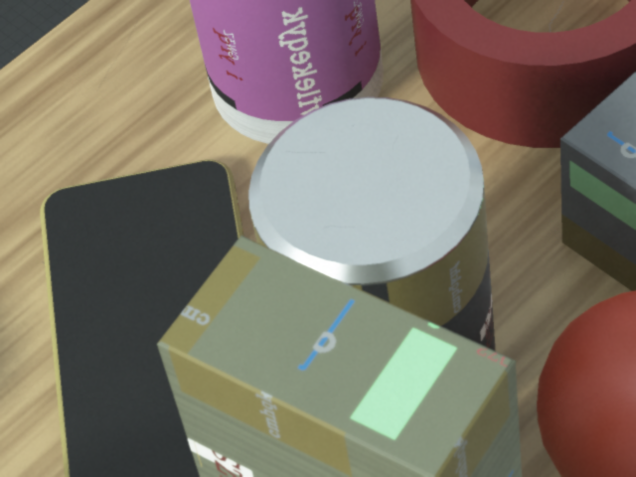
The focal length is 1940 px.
What's the depth to the point at x=599, y=265? I need it in meters. 0.707
Compute the depth difference, the point at x=28, y=418 minus the point at x=355, y=185. I need it in meters. 0.094
Check whether the distance from the camera to the point at x=412, y=190 exceeds 1.2 meters. no
How much is the distance from the point at x=325, y=153 to the point at x=412, y=190? I need it in meters. 0.032
In three-dimensional space, how far apart are the point at x=599, y=265 and the point at x=1, y=157? I need it in meters. 0.242
For this image, is the camera closer to the point at x=325, y=153 or not, when compared with the point at x=1, y=157? yes
Based on this photo, what's the distance between the point at x=355, y=185 and the point at x=28, y=418? I need it in meters. 0.170
How far into the scene is the point at x=311, y=73, counting from the camera? I need it in meters. 0.728
